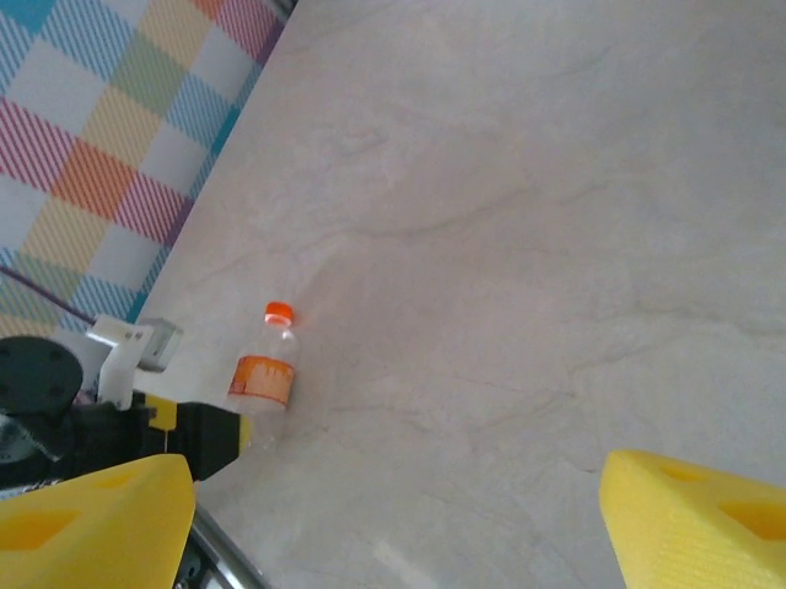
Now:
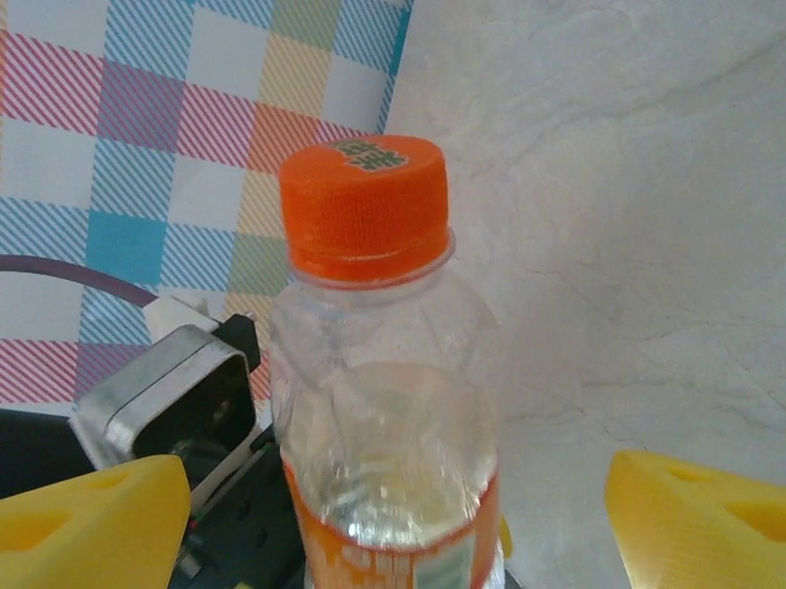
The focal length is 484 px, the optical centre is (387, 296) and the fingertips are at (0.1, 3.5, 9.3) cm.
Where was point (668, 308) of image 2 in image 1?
[385, 361]
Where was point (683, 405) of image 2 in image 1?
[386, 421]
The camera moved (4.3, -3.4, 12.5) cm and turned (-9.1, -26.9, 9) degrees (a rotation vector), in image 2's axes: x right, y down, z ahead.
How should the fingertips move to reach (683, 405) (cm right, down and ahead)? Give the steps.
In image 1: (386, 421)
Lens distortion: small
Without the rotation = (386, 421) rotated by (9.1, 26.9, -9) degrees = (644, 330)
Parallax in y = 330 − 405 = -75 px
Pixels from centre = 330 − 296 = 34 px
Depth = (focal length × move down − pixels from centre × move ahead) / parallax = (484 × (-3.4) − 34 × 12.5) / (-75) = (-1645.6 − 425) / (-75) = -2070.6 / (-75) = 27.6 cm
Right of the camera ≈ 17.0 cm
Down from the camera ≈ 6.3 cm
Offset = (right, down, depth) − fingertips = (17.0, 6.3, 27.6) − (0.1, 3.5, 9.3) = (16.9, 2.8, 18.3) cm
Is that point where the fingertips would close? no
